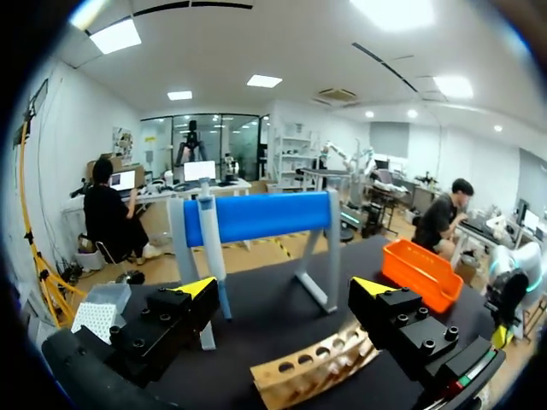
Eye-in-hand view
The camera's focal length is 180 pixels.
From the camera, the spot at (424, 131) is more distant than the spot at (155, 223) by 1.12 m.
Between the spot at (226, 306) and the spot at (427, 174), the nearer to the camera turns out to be the spot at (226, 306).
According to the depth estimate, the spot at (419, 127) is 3.74 m from the camera.
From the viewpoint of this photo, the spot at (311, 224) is 0.33 m away.
